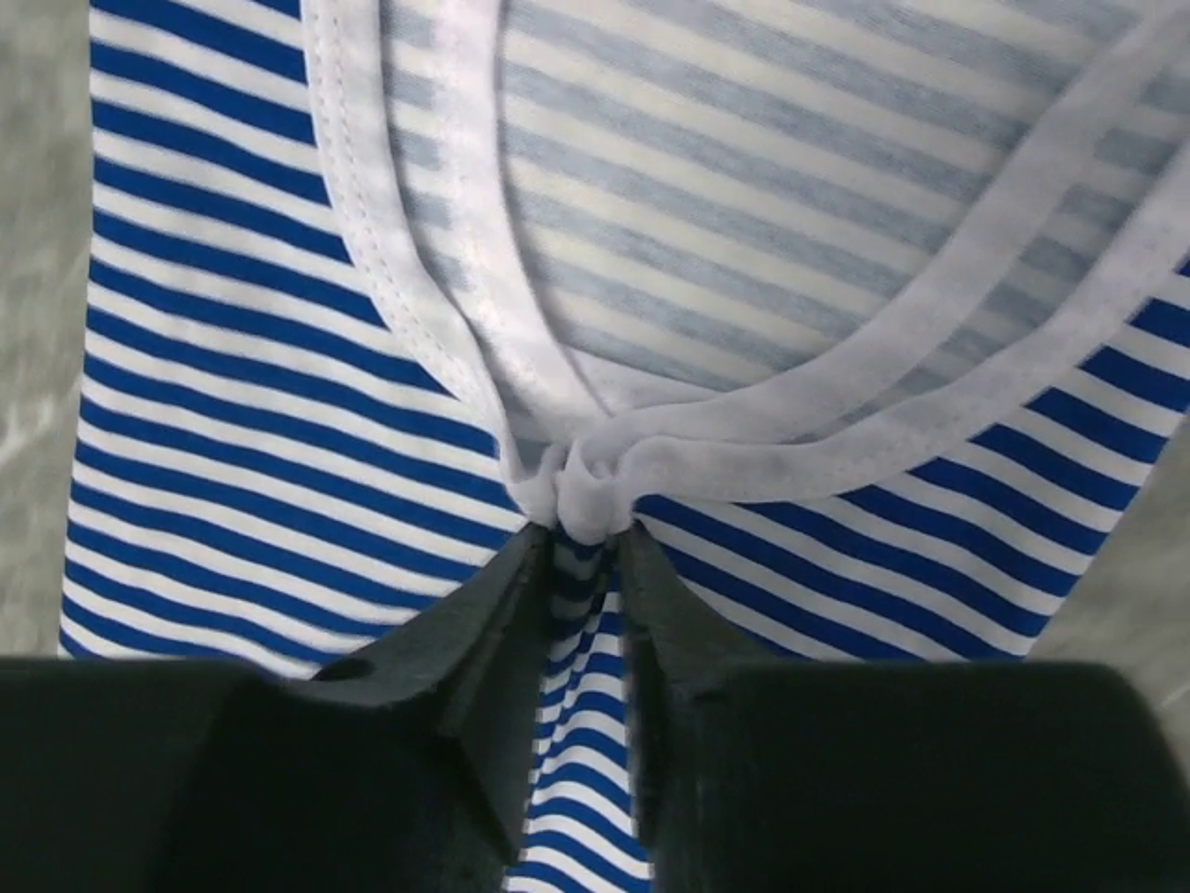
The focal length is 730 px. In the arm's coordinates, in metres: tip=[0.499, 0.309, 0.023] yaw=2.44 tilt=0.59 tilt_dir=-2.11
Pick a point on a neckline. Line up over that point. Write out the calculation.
Neckline: at (713, 447)
Going straight down, the gripper lands at: (583, 533)
Offset right in the picture ~ 0.025 m
Offset up in the picture ~ 0.018 m
Picture right, in the arm's axes = (cos(yaw), sin(yaw)) = (cos(2.44), sin(2.44)) = (-0.764, 0.645)
Picture up, in the arm's axes = (-sin(yaw), cos(yaw)) = (-0.645, -0.764)
Move = offset right * picture right + offset up * picture up = 0.025 * (-0.764, 0.645) + 0.018 * (-0.645, -0.764) = (-0.031, 0.002) m
Goal = tip + move = (0.499, 0.309) + (-0.031, 0.002) = (0.468, 0.311) m
Length of the move = sqrt((-0.031)**2 + 0.002**2) = 0.031 m
Lined up to begin with (within 0.02 m)? 0.031 >= 0.02, so no
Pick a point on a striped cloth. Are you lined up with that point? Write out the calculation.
Striped cloth: at (283, 492)
Going straight down, the gripper lands at: (583, 533)
Offset right in the picture ~ -0.066 m
Offset up in the picture ~ 0.005 m
Picture right, in the arm's axes = (cos(yaw), sin(yaw)) = (cos(2.44), sin(2.44)) = (-0.764, 0.645)
Picture up, in the arm's axes = (-sin(yaw), cos(yaw)) = (-0.645, -0.764)
Move = offset right * picture right + offset up * picture up = -0.066 * (-0.764, 0.645) + 0.005 * (-0.645, -0.764) = (0.047, -0.046) m
Goal = tip + move = (0.499, 0.309) + (0.047, -0.046) = (0.546, 0.263) m
Length of the move = sqrt(0.047**2 + (-0.046)**2) = 0.066 m
Lined up (within 0.02 m)? 0.066 >= 0.02, so no
